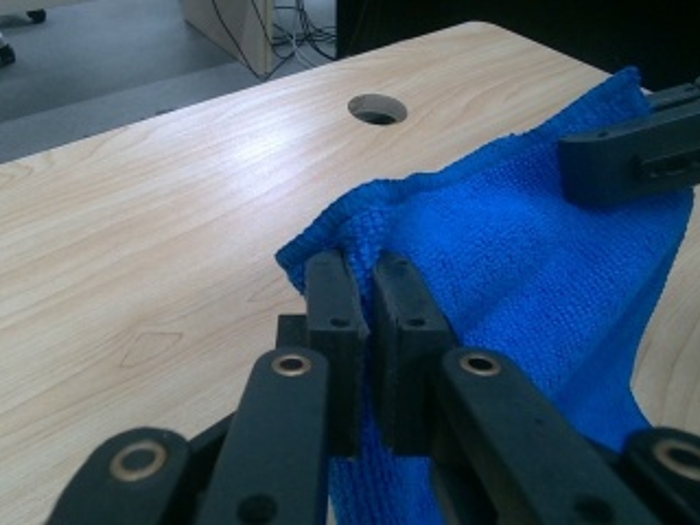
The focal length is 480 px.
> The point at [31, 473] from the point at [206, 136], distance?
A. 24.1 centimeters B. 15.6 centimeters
A. 24.1 centimeters
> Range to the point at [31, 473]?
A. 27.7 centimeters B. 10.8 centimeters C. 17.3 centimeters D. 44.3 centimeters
C. 17.3 centimeters
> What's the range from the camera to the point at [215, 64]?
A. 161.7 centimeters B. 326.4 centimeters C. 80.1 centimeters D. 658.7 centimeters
A. 161.7 centimeters
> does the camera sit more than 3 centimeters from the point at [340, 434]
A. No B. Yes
B. Yes
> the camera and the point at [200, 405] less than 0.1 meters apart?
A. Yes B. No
B. No
